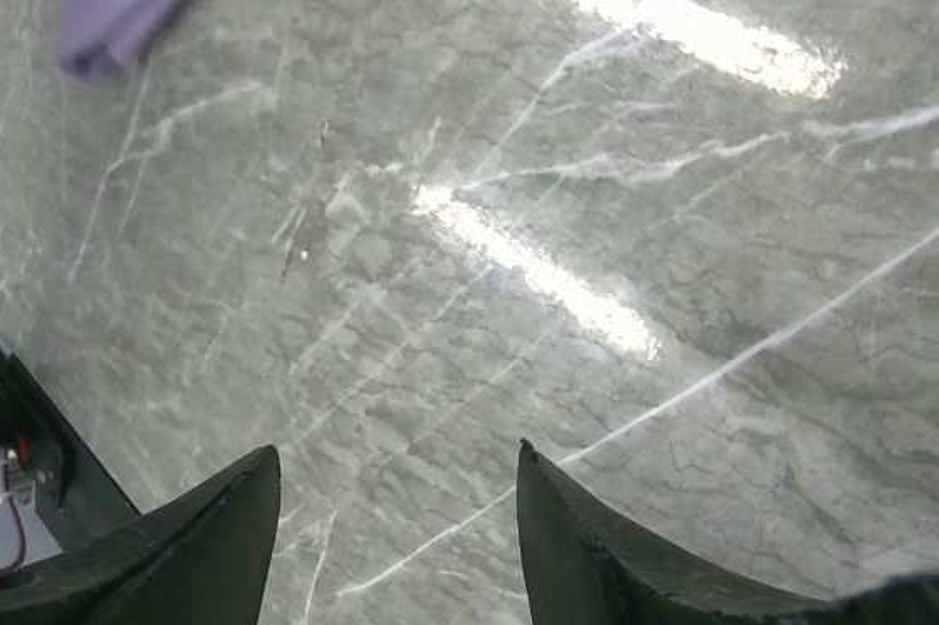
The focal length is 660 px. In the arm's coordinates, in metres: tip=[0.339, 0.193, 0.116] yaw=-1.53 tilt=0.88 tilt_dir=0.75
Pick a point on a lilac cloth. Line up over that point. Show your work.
Lilac cloth: pixel (110, 24)
Spot straight below the gripper: (590, 379)
Offset right in the picture ≈ -0.283 m
Offset up in the picture ≈ 0.157 m
Picture right, in the arm's axes = (cos(yaw), sin(yaw)) = (cos(-1.53), sin(-1.53)) = (0.041, -0.999)
Picture up, in the arm's axes = (-sin(yaw), cos(yaw)) = (0.999, 0.041)
Move = offset right × picture right + offset up × picture up = -0.283 × (0.041, -0.999) + 0.157 × (0.999, 0.041) = (0.145, 0.289) m
Goal = tip + move = (0.339, 0.193) + (0.145, 0.289) = (0.484, 0.482) m
Distance to move = √(0.145² + 0.289²) = 0.323 m
Lined up before moving (within 0.02 m)? 0.323 ≥ 0.02, so no
